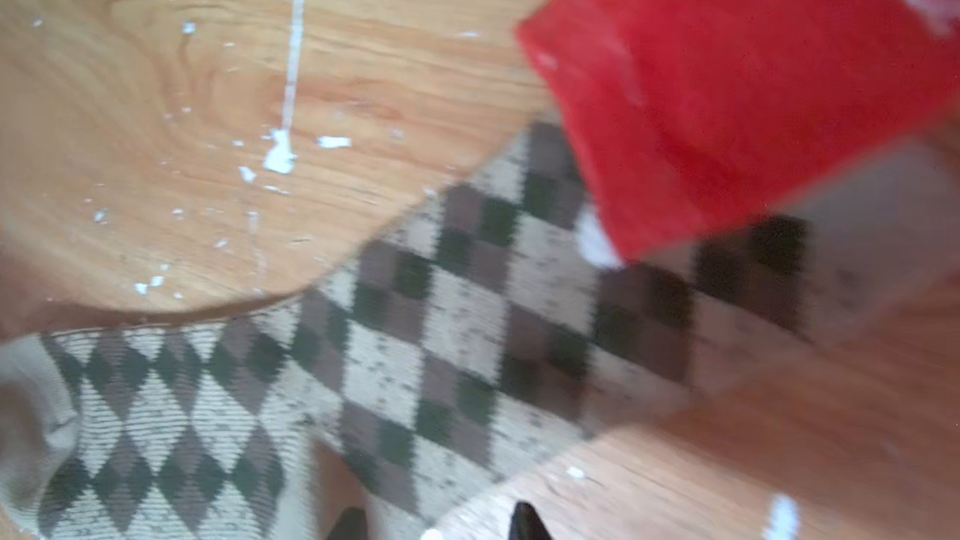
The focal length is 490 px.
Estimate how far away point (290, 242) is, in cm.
16.5
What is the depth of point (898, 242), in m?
0.11
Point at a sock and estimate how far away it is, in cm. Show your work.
Location: (465, 352)
Edge pixels: (24, 526), (924, 153)
Span in pixels = sqrt((924 - 24)^2 + (526 - 153)^2) = 974 px
True span: about 31.4 cm
Distance from the camera = focal length * true span / span in pixels = 490 * 31.4 / 974 = 15.8 cm
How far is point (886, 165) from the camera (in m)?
0.11
